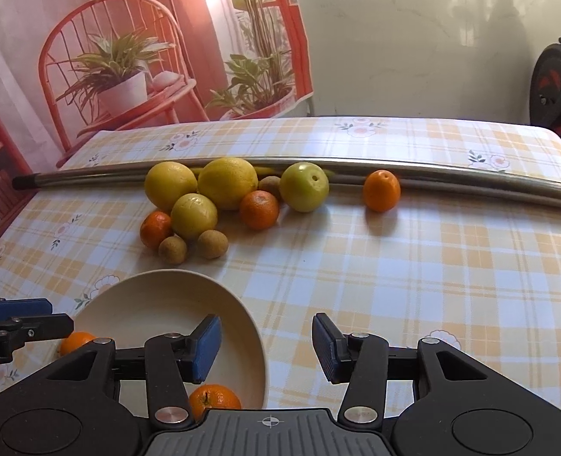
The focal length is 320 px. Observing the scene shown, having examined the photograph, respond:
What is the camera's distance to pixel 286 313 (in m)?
0.243

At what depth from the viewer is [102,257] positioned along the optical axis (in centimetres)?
32.8

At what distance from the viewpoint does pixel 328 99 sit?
1328mm

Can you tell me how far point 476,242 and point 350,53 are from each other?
46.82 inches

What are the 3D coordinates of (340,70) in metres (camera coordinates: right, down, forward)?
(0.261, -0.673, 1.245)

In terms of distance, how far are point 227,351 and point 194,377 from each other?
0.146 metres

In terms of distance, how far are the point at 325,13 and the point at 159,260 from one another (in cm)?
122.0

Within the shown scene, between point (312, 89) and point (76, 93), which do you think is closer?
point (76, 93)

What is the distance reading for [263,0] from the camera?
0.873 meters

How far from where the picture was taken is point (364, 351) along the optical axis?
8.4 centimetres

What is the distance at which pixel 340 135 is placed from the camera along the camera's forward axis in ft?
1.347

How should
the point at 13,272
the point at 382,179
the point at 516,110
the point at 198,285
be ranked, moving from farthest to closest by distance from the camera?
the point at 516,110, the point at 13,272, the point at 382,179, the point at 198,285

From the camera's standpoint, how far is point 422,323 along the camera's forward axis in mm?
212

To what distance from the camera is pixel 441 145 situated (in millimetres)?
360

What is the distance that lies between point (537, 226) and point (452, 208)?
0.098 metres

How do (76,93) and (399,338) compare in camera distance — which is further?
(76,93)

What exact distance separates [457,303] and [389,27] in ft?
4.064

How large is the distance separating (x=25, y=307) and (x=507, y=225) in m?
0.444

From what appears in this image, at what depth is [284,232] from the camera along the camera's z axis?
30.4cm

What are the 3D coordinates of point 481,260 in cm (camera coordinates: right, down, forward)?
(17.3, 2.6, 23.7)

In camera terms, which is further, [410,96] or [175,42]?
[410,96]

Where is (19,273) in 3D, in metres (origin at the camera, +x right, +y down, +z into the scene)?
(-0.370, 0.058, 0.341)

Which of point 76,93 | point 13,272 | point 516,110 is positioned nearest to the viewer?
point 13,272
